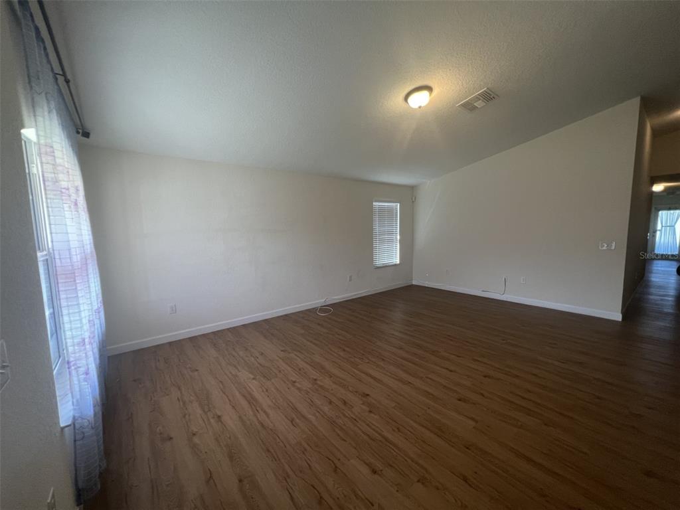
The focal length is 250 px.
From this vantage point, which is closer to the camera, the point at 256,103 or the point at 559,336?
the point at 256,103

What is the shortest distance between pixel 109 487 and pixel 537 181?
6.03 metres

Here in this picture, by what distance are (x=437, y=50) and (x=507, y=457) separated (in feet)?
10.1

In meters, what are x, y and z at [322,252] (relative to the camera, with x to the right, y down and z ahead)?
(-0.33, -0.06, 4.69)

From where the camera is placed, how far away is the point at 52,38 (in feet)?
4.83

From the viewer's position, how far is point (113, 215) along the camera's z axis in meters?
2.87

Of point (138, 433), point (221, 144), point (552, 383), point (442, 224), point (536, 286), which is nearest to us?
point (138, 433)

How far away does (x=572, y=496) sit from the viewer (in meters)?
1.34

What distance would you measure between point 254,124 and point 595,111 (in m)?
4.71

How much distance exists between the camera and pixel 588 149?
12.5 feet

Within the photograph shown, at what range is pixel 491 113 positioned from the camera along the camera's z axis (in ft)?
10.7

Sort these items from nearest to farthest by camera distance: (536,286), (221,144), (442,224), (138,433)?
1. (138,433)
2. (221,144)
3. (536,286)
4. (442,224)

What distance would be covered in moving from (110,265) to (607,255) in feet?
21.8

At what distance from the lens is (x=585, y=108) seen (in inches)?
137

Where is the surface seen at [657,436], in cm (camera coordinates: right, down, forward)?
(214, 122, 170)

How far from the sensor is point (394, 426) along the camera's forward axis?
1.85 m

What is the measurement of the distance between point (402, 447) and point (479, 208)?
4.67m

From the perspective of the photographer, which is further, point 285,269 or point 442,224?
point 442,224

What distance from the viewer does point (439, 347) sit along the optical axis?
10.0 ft

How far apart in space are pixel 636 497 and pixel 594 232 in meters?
3.77

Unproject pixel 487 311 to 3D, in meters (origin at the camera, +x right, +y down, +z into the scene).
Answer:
(2.48, 0.96, 4.26)

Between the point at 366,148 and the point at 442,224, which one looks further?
the point at 442,224

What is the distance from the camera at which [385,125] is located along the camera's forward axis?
3.20m
